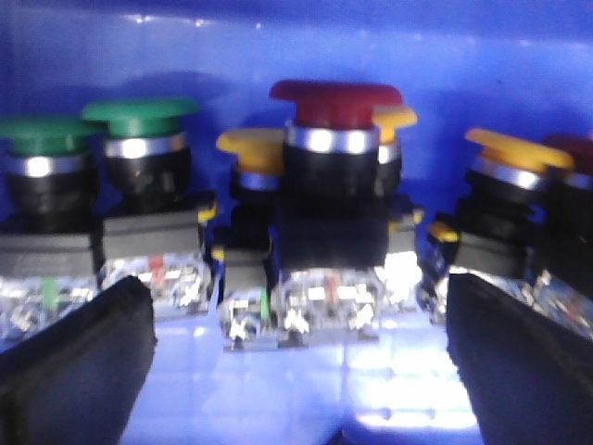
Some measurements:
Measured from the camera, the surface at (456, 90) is 18.8 cm away.
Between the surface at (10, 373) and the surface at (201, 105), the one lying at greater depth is the surface at (201, 105).
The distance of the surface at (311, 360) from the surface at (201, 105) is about 11.9 cm.
